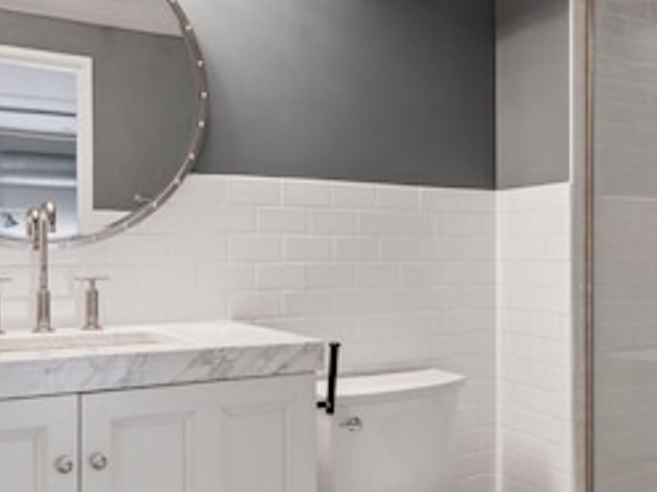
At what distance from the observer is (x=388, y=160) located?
7.81 feet

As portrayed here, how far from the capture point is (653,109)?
234 cm

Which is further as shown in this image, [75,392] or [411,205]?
[411,205]

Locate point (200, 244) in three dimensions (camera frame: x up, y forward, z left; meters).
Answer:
(0.00, 2.09, 0.34)

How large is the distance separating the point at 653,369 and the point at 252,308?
1270 millimetres

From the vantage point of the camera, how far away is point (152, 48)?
2.04 m

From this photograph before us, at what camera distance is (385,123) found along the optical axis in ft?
7.81

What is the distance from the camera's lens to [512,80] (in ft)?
8.27

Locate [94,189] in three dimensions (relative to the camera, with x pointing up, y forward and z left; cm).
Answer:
(14, 196, 57)

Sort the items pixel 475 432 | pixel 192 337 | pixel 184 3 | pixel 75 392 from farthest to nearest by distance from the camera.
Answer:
pixel 475 432
pixel 184 3
pixel 192 337
pixel 75 392

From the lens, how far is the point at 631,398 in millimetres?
2314

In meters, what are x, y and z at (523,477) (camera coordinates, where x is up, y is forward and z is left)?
(-0.76, 2.41, -0.64)

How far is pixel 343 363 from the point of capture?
2239 mm

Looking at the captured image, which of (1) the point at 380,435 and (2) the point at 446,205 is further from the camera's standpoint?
(2) the point at 446,205

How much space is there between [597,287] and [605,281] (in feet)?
0.10

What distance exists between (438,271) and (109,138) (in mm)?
1067

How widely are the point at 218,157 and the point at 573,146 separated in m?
1.06

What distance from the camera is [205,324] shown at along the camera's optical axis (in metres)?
2.04

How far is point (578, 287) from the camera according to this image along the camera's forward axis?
2.29 metres

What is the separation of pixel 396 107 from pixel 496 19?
522mm

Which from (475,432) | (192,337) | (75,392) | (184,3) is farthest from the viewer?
(475,432)

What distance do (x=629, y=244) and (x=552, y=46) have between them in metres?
0.67
